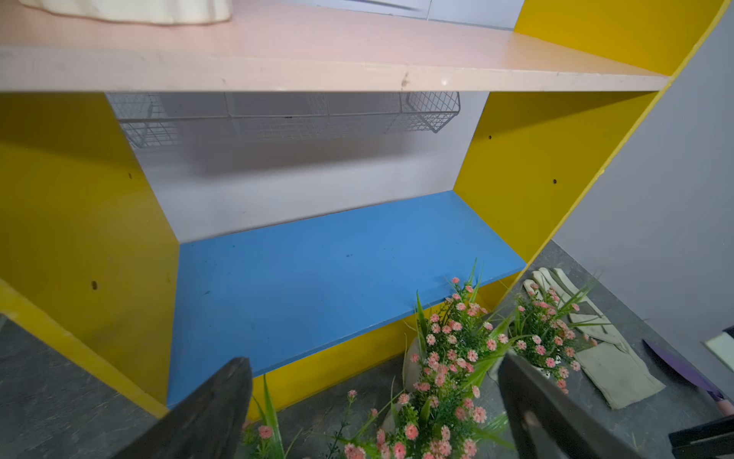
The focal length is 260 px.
### I want to know how far point x=203, y=301 is from point x=246, y=88. Give it in inches.
11.3in

### What's the camera's distance to point x=441, y=156 (inches)?
28.0in

### which is nearer, point x=246, y=88 or point x=506, y=248
point x=246, y=88

